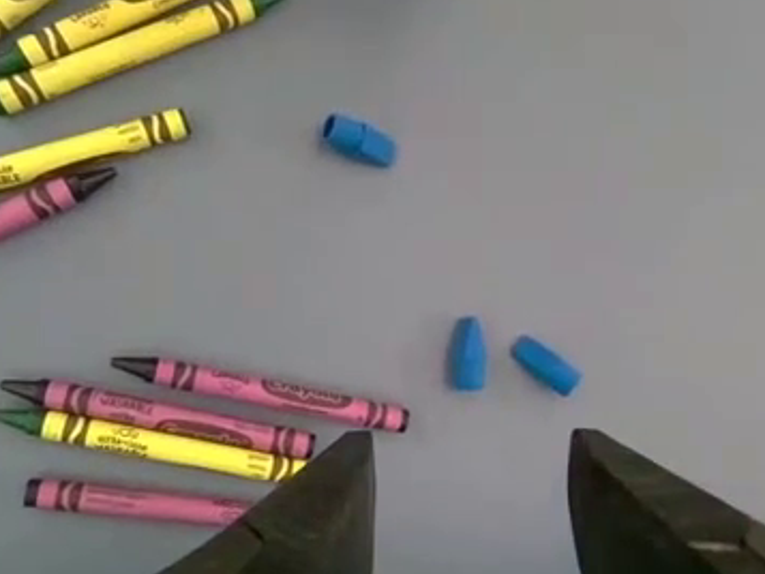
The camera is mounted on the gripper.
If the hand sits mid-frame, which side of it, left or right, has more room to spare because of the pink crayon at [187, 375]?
right
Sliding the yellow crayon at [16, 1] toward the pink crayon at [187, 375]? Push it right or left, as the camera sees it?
right
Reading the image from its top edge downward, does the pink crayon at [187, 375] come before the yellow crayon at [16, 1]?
no
